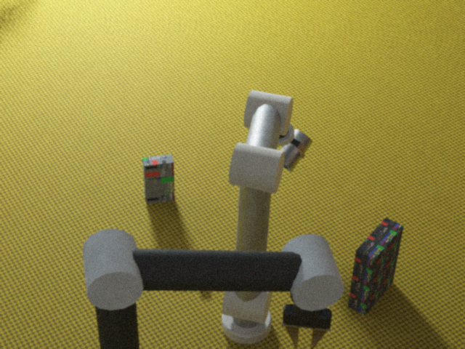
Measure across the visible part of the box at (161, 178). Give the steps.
True size: about 9.1 cm
Edge pixels: (144, 179), (174, 178)
Size in pixels = sqrt((174 - 144)^2 + (179 - 178)^2) = 30 px
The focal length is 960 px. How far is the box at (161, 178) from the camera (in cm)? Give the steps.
Depth = focal length * true size / size in pixels = 960 * 9.1 / 30 = 291.2 cm
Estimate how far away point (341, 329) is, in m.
2.647
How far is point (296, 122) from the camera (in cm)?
332.9
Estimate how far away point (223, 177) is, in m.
3.110
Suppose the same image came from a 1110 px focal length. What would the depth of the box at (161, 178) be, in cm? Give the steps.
Depth = focal length * true size / size in pixels = 1110 * 9.1 / 30 = 336.7 cm
